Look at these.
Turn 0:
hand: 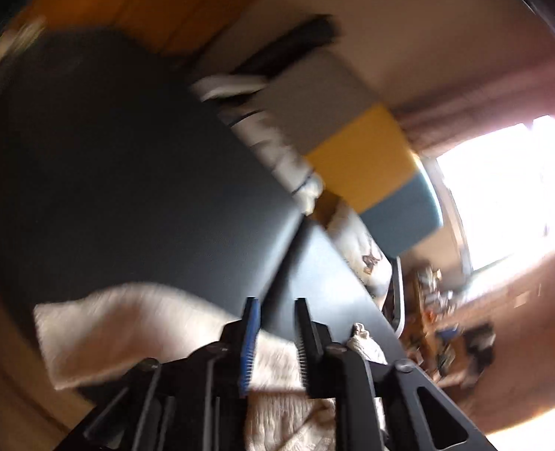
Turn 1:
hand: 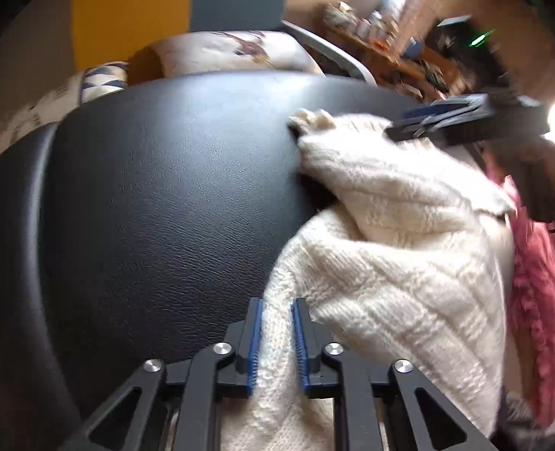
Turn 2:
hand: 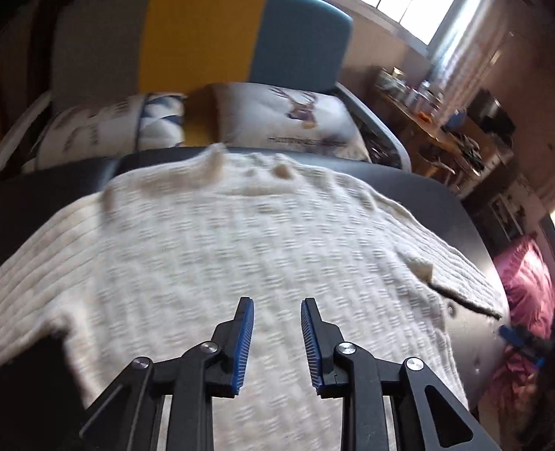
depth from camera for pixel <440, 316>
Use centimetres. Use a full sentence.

Judging by eye, pixel <440, 316> is 25.0 cm from the camera.

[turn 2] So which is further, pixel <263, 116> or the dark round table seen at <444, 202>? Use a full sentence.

When pixel <263, 116> and the dark round table seen at <444, 202> are compared by camera distance, the farther is pixel <263, 116>.

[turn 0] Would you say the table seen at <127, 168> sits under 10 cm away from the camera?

nope

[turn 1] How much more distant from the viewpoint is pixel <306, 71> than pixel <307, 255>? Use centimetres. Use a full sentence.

Compared with pixel <307, 255>, pixel <306, 71> is farther from the lens by 45.1 cm.

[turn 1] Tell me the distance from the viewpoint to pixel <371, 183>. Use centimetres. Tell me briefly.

Along the camera's viewing axis, pixel <371, 183> is 13.6 cm out.

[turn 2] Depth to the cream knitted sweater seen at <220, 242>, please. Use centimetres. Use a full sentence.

The camera's distance to the cream knitted sweater seen at <220, 242> comes out to 22.4 cm.

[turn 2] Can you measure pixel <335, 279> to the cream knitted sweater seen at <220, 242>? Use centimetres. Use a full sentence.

The distance separating pixel <335, 279> and the cream knitted sweater seen at <220, 242> is roughly 12.8 cm.

